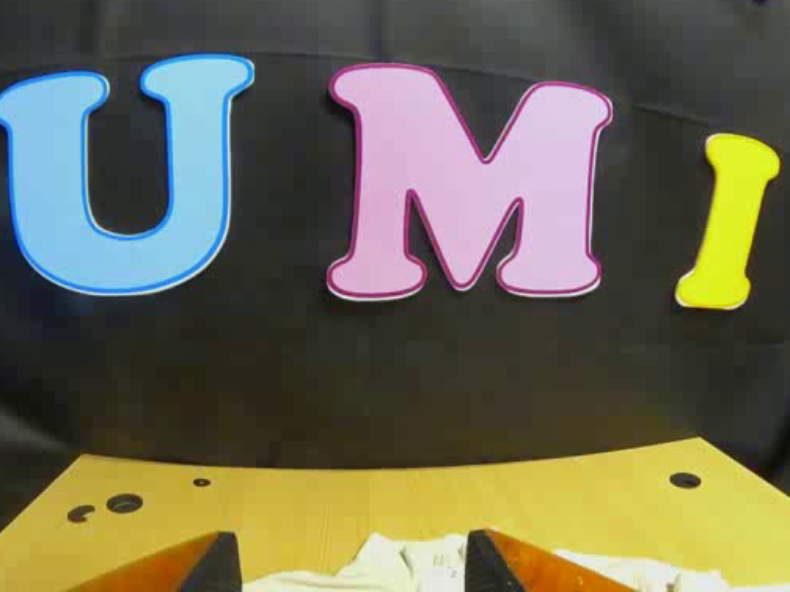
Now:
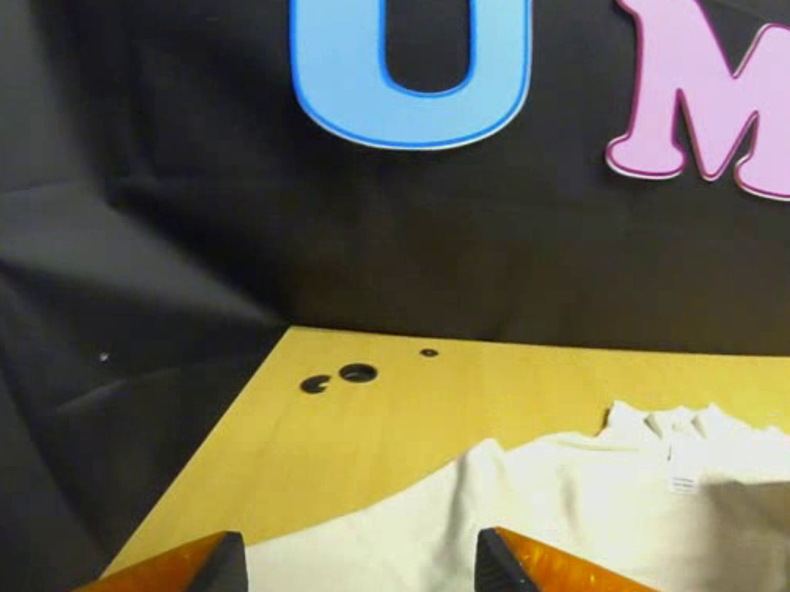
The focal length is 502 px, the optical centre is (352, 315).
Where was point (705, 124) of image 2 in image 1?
[449, 226]
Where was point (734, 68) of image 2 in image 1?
[485, 150]
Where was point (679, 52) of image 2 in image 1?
[409, 145]
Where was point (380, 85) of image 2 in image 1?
[89, 229]
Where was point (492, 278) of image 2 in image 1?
[239, 408]
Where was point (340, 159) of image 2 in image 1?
[73, 302]
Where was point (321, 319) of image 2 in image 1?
[105, 448]
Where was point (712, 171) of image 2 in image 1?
[464, 280]
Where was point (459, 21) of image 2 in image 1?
[159, 148]
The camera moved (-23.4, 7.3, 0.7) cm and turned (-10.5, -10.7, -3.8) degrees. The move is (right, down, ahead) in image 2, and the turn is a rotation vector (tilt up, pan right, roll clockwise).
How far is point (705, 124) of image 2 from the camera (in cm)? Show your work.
Match in image 1: (449, 226)
Lens distortion: too large to triangulate
Depth by eye ≈ 49.8 cm
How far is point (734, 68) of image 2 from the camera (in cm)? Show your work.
Match in image 1: (485, 150)
Lens distortion: too large to triangulate
Depth by eye ≈ 44.3 cm
